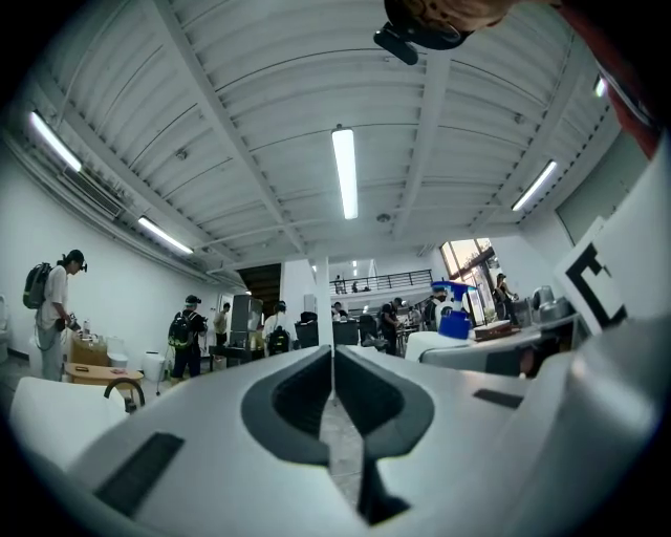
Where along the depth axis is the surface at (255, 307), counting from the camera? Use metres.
roughly 3.41 m
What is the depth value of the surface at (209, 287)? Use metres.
roughly 3.95 m
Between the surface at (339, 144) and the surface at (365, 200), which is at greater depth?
the surface at (365, 200)
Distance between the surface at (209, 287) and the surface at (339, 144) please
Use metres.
roughly 4.97 m
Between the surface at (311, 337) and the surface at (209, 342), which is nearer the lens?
the surface at (311, 337)
